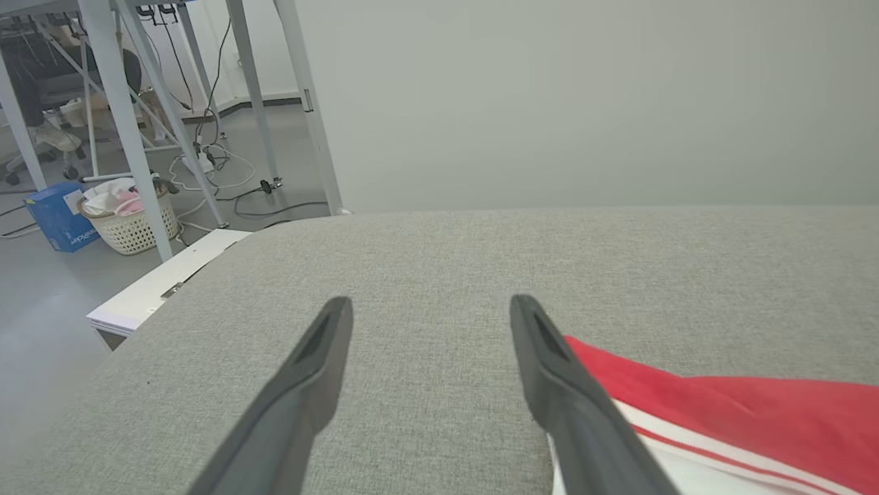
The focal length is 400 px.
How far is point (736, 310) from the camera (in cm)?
25.7
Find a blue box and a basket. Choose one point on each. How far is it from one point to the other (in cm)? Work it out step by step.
Blue box: pixel (52, 206), depth ≈ 130.4 cm
Basket: pixel (125, 232), depth ≈ 124.3 cm
Offset in the image plane ≈ 32.3 cm
Depth offset = 130.4 − 124.3 = 6.1 cm
Total distance = √(offset in the image plane² + depth offset²) = √(32.3² + 6.1²) = 32.9 cm
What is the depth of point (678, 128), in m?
0.546
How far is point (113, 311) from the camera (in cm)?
72.3
